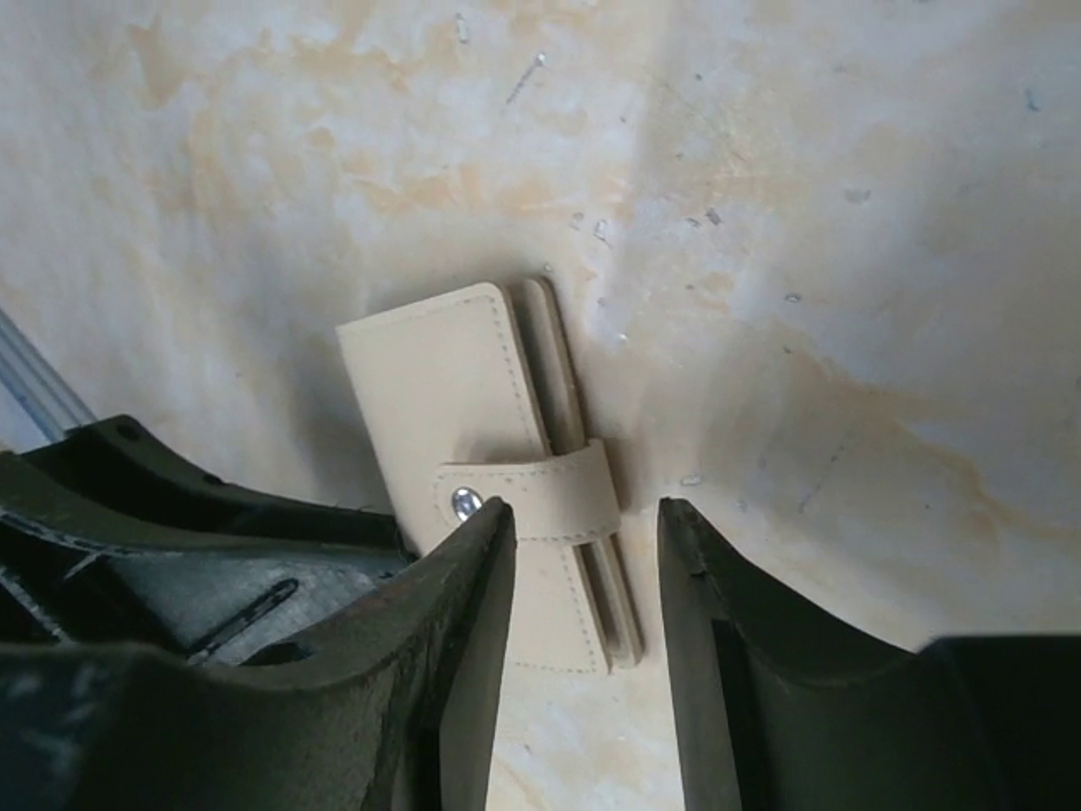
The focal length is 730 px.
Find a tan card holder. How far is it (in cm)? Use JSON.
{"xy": [461, 372], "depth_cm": 18.2}
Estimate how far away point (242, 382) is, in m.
0.301
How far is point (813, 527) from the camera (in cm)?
14.9
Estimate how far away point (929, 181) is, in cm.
11.6
